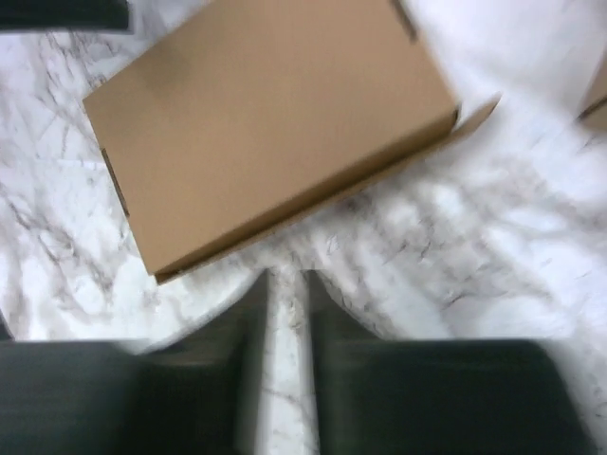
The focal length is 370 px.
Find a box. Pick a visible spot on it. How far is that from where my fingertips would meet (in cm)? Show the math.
Where the fingertips would meet: at (288, 275), depth ≈ 14.9 cm
Box: at (270, 108), depth ≈ 20.4 cm
Ahead = object depth - fingertip depth = 20.4 - 14.9 = 5.5 cm
Right of the fingertips ≈ -1.2 cm
Down from the fingertips ≈ -8.4 cm
Straight-line distance = √(ahead² + right² + down²) = √(5.5² + (-1.2)² + (-8.4)²) = 10.1 cm
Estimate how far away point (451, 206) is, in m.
0.209
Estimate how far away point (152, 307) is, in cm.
27.0
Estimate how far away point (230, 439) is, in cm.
7.0
